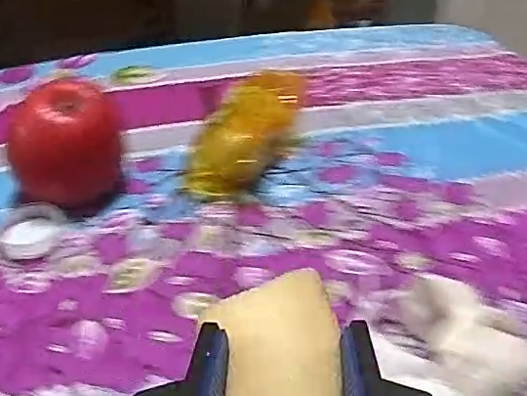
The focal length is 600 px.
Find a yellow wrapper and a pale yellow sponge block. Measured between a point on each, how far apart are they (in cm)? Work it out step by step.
Yellow wrapper: at (245, 132), depth ≈ 35.7 cm
Pale yellow sponge block: at (284, 390), depth ≈ 10.7 cm
Difference in the image plane ≈ 7.3 cm
Depth difference = 35.7 - 10.7 = 25.0 cm
Straight-line distance = √(difference in the image plane² + depth difference²) = √(7.3² + 25.0²) = 26.0 cm
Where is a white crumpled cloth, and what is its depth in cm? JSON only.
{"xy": [475, 335], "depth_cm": 22.0}
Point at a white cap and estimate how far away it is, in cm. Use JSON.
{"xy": [28, 231], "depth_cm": 32.9}
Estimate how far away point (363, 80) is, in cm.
49.5
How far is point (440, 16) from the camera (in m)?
2.472
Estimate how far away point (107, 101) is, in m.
0.346
